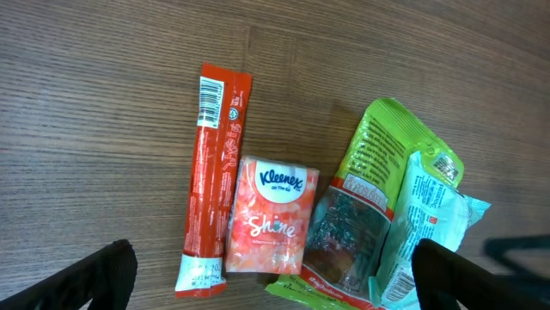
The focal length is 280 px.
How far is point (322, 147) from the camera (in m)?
0.224
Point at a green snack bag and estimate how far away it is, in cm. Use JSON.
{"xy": [352, 216], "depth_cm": 20.7}
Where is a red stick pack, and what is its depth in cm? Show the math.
Position in the image: (226, 85)
Endpoints: (190, 180), (234, 185)
Span in pixels = sqrt((234 - 190)**2 + (185 - 180)**2) = 44 px
Physical span ~ 2.8 cm
Depth = focal length * physical span / span in pixels = 280 * 2.8 / 44 = 17.8 cm
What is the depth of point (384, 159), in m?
0.221
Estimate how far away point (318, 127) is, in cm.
22.2
